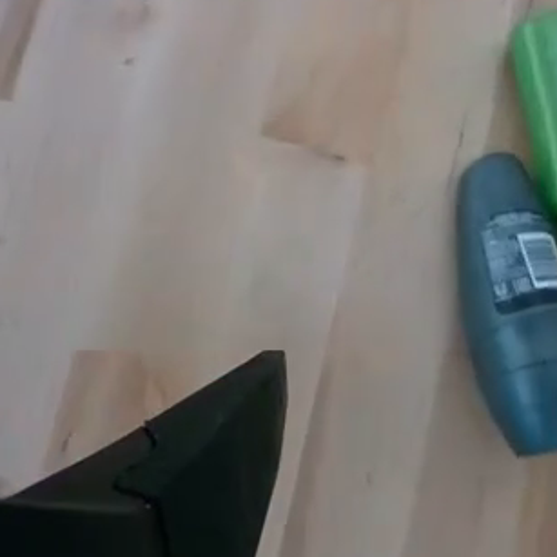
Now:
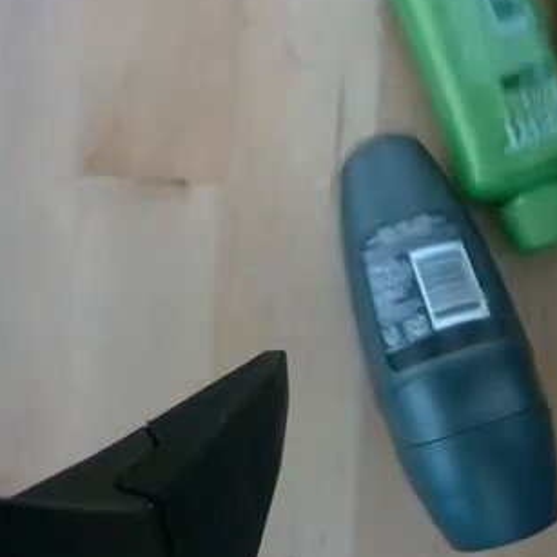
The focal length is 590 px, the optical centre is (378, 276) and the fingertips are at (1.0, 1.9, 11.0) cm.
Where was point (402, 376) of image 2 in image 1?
[504, 319]
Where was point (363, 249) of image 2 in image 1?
[483, 228]
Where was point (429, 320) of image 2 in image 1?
[531, 281]
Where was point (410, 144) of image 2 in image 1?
[517, 163]
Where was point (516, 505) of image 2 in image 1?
out of view
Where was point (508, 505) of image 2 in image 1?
out of view
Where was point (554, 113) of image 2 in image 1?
out of view
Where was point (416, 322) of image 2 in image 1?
[522, 281]
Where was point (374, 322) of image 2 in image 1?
[488, 279]
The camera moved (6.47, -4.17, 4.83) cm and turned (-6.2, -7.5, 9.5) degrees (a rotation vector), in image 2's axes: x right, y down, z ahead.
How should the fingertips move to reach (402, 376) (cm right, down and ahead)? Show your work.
In image 1: (504, 319)
Lens distortion: small
Without the rotation = (504, 319) rotated by (6.2, 7.5, -9.5) degrees = (588, 227)
Disparity in x = 588 - 402 = 186 px
Pixels from centre = 588 - 378 = 210 px
Depth = (focal length * move right - pixels from centre * move ahead) / disparity = (590 * 6.47 - 210 * 4.83) / 186 = (3817.3 - 1014.3) / 186 = 2803 / 186 = 15.1 cm
Right of the camera = (x - centre x) * depth / focal length = (402 - 378) * 15.1 / 590 = 0.6 cm
Down from the camera = (y - centre y) * depth / focal length = (376 - 276) * 15.1 / 590 = 2.6 cm
From the fingertips = (right, down, depth) - fingertips = (0.6, 2.6, 15.1) - (1.0, 1.9, 11.0) = (-0.4, 0.7, 4.1) cm
Between the fingers? no
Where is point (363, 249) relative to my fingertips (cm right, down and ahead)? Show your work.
In image 1: (483, 228)
Lens distortion: small
Without the rotation = (483, 228) rotated by (6.2, 7.5, -9.5) degrees = (552, 136)
Disparity in x = 552 - 363 = 189 px
Pixels from centre = 552 - 378 = 174 px
Depth = (focal length * move right - pixels from centre * move ahead) / disparity = (590 * 6.47 - 174 * 4.83) / 189 = (3817.3 - 840.42) / 189 = 2976.88 / 189 = 15.8 cm
Right of the camera = (x - centre x) * depth / focal length = (363 - 378) * 15.8 / 590 = -0.4 cm
Down from the camera = (y - centre y) * depth / focal length = (249 - 276) * 15.8 / 590 = -0.7 cm
From the fingertips = (right, down, depth) - fingertips = (-0.4, -0.7, 15.8) - (1.0, 1.9, 11.0) = (-1.4, -2.6, 4.8) cm
Between the fingers? no
